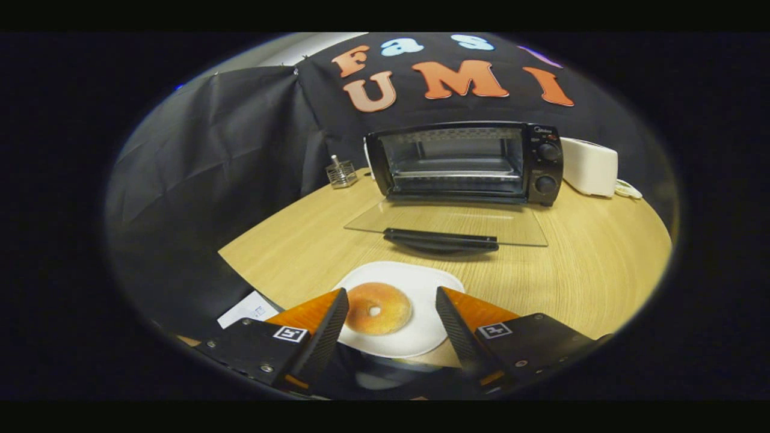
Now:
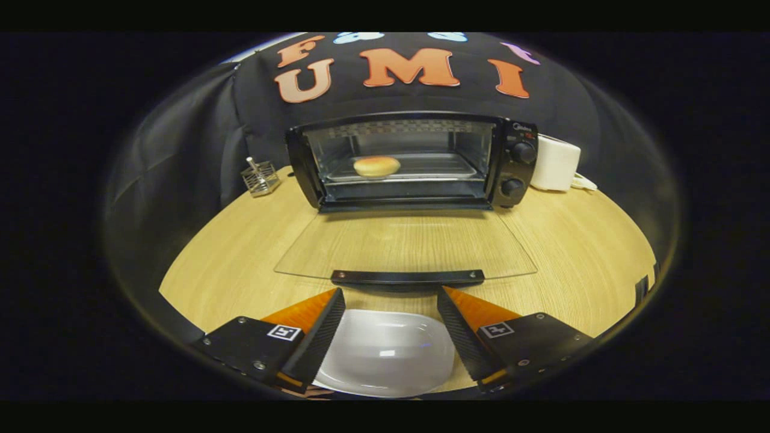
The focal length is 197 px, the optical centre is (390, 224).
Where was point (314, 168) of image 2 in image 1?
[386, 164]
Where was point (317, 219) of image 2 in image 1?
[384, 205]
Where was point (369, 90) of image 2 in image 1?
[431, 102]
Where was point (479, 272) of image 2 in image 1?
[494, 237]
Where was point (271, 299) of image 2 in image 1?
[329, 255]
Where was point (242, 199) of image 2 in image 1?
[323, 190]
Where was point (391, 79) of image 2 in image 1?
[448, 91]
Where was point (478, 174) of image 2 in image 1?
[515, 172]
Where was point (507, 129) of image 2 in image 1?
[530, 132]
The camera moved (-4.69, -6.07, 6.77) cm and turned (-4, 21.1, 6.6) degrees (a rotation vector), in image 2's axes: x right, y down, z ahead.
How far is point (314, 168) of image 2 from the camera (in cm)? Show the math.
Match in image 1: (386, 164)
Lens distortion: too large to triangulate
Estimated depth ≈ 28.8 cm
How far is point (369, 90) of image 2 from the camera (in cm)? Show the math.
Match in image 1: (431, 102)
Lens distortion: too large to triangulate
Estimated depth ≈ 54.4 cm
